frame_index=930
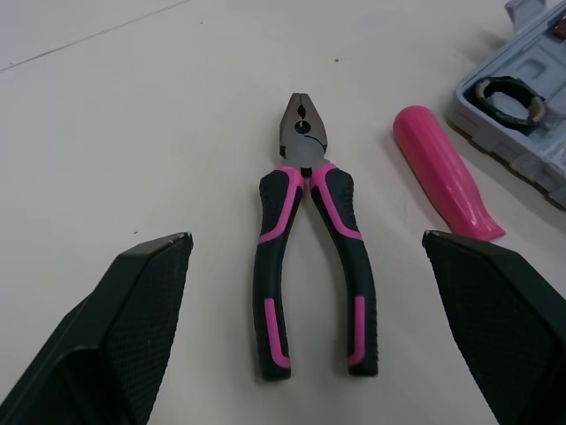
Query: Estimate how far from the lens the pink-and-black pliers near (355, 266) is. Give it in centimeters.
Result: Somewhere near 15.2 centimetres.
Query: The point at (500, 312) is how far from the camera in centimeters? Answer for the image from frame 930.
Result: 6.8 centimetres from the camera.
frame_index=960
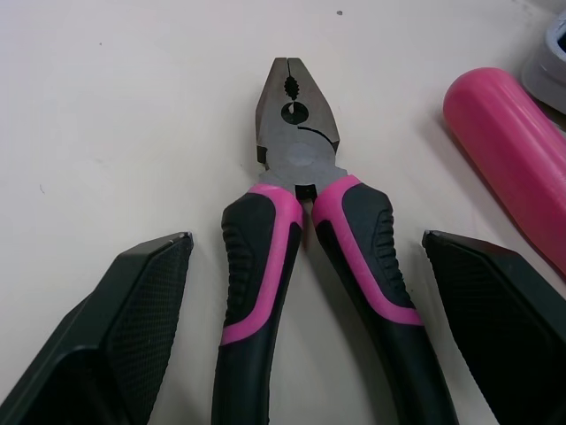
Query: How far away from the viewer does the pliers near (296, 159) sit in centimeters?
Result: Estimated at 9.9 centimetres.
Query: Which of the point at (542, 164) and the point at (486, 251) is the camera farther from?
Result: That would be the point at (542, 164).
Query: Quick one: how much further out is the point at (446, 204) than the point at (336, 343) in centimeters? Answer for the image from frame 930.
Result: The point at (446, 204) is 2.7 centimetres farther back.
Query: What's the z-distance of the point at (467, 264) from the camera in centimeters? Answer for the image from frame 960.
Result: Approximately 7.6 centimetres.
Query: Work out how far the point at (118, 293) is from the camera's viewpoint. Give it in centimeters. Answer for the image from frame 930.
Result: 6.3 centimetres from the camera.
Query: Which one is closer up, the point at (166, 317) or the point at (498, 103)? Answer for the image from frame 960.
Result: The point at (166, 317) is closest.
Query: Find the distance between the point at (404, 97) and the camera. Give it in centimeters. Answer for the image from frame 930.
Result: That's 21.8 centimetres.
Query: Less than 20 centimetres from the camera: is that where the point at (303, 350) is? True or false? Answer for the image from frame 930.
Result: true
